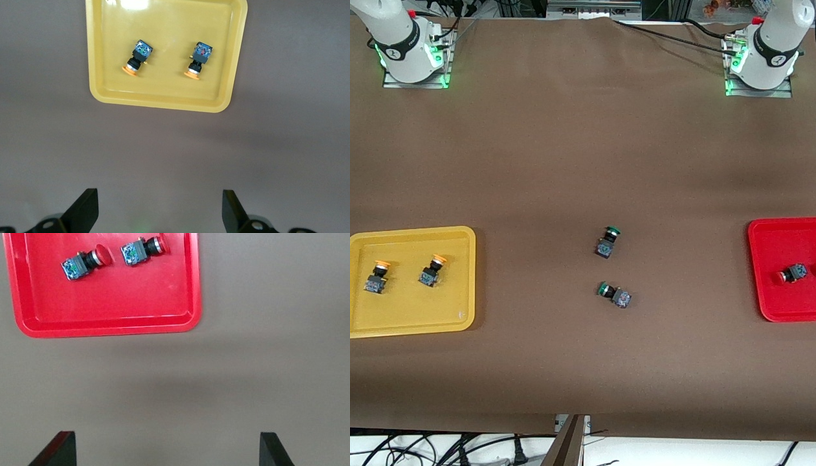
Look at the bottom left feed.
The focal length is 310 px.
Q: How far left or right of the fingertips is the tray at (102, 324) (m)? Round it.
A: 0.15 meters to the left
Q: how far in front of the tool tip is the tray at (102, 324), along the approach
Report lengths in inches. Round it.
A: About 16 inches
